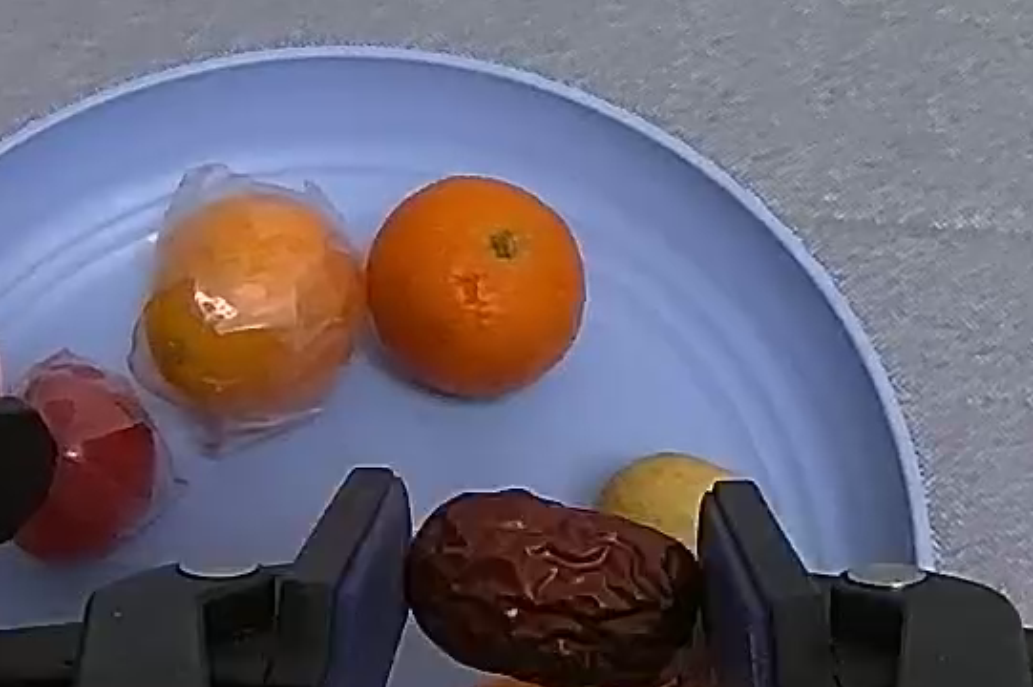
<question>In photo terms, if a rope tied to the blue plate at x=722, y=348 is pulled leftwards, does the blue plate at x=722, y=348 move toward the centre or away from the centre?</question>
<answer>Toward the centre</answer>
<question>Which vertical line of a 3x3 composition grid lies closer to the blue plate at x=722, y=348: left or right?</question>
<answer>Right</answer>
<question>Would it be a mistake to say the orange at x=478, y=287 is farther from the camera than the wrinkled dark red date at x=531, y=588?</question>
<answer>No</answer>
